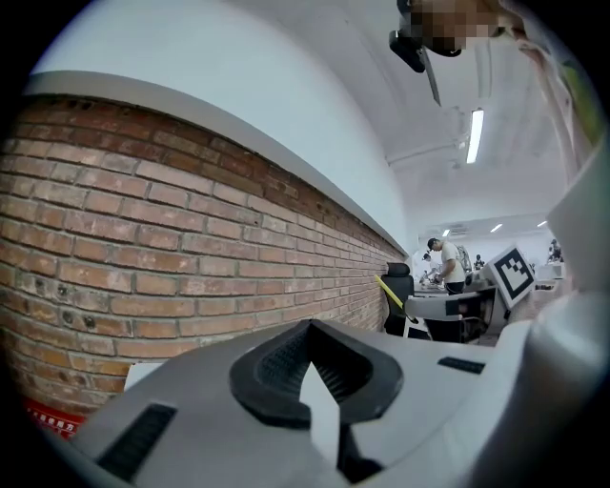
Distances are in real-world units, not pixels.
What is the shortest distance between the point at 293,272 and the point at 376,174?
129.7 centimetres

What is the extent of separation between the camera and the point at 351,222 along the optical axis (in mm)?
1013

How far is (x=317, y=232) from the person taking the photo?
724mm

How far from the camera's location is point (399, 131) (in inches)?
63.74

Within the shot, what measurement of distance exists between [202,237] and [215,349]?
0.39m

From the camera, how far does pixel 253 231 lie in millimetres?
472

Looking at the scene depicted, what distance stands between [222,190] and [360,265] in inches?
40.01

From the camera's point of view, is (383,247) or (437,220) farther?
(437,220)

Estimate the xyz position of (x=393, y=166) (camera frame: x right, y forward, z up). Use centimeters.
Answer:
(150.4, 208.2, 138.5)

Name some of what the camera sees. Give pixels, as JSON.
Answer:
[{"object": "knife", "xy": [390, 292]}]

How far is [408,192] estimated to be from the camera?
2.75 metres

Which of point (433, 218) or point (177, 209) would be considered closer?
point (177, 209)

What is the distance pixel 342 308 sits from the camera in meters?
0.83

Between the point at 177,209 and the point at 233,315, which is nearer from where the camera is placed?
the point at 177,209

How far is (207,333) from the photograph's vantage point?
324 mm

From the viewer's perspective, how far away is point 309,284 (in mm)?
643

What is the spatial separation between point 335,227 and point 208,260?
2.275ft

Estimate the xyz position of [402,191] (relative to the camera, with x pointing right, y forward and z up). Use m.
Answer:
(2.183, 2.786, 1.247)
